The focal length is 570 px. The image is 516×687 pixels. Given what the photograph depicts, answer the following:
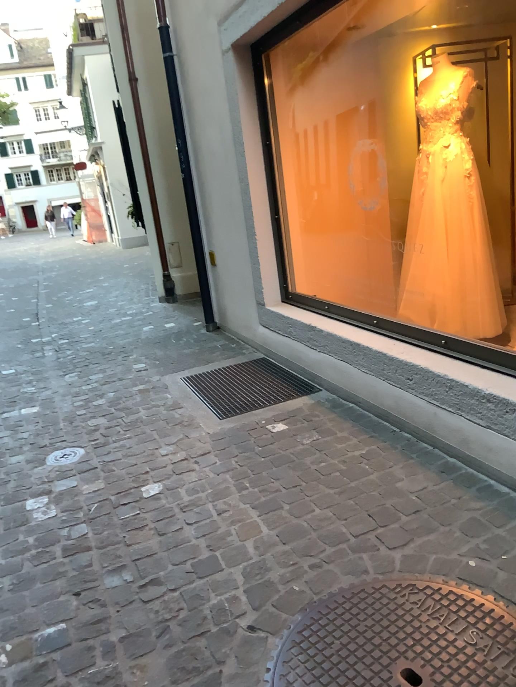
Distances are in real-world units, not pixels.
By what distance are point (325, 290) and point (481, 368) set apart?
1.94 metres

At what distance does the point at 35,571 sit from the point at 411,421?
165cm

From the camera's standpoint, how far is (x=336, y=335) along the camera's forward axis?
3117 millimetres

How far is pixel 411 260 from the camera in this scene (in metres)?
3.64

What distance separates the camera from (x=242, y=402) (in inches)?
133

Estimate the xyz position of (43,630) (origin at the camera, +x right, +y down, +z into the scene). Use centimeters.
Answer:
(-64, 89, 172)

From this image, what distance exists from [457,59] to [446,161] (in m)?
0.57

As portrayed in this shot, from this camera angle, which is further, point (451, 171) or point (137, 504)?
point (451, 171)

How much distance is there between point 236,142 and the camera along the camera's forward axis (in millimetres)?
3900

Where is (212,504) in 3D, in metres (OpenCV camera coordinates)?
(-0.18, 0.68, 2.31)

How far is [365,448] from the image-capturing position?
8.48 feet

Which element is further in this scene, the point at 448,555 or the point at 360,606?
the point at 448,555

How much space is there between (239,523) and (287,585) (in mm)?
408

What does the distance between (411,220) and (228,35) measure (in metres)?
1.64

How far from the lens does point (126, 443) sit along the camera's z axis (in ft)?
9.91

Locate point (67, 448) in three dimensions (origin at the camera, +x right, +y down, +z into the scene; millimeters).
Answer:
(-1007, 597, 3035)

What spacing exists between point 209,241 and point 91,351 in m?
1.40

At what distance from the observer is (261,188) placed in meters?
3.86

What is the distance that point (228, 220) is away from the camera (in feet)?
14.2

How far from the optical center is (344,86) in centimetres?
380

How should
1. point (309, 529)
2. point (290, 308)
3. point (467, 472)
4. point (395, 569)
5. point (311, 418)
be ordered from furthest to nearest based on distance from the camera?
point (290, 308) > point (311, 418) > point (467, 472) > point (309, 529) > point (395, 569)

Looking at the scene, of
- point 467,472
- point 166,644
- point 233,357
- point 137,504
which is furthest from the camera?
point 233,357
